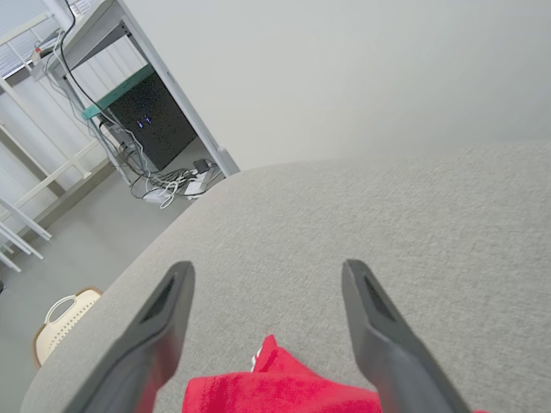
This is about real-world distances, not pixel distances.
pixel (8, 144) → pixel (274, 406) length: 287.5 centimetres
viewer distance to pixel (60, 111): 250.8 centimetres
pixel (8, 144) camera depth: 238.6 centimetres
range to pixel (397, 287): 26.8 centimetres
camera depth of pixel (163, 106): 189.5 centimetres
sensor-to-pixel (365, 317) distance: 8.4 centimetres
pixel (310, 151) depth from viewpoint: 98.8 centimetres
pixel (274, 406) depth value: 20.3 centimetres
